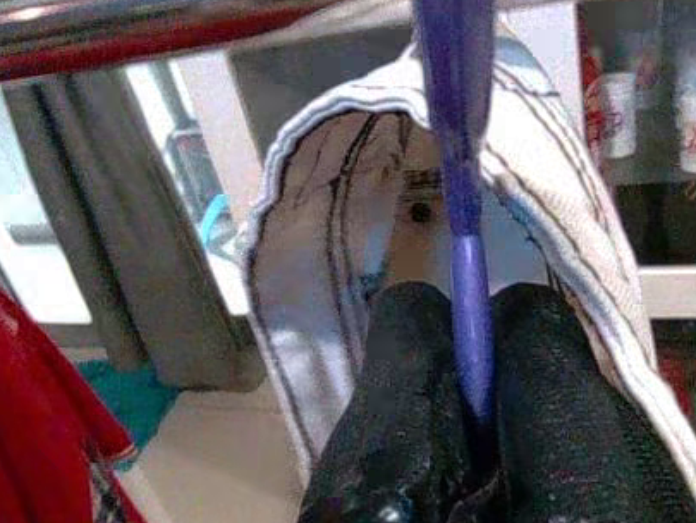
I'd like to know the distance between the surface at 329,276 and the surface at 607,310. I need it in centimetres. Around 7 centimetres
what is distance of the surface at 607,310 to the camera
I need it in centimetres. Around 9 centimetres
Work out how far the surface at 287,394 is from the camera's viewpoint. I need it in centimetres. Around 15 centimetres
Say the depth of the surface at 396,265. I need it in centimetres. Around 15 centimetres
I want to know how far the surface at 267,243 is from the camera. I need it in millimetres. Around 135 millimetres
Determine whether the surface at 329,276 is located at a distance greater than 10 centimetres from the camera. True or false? True
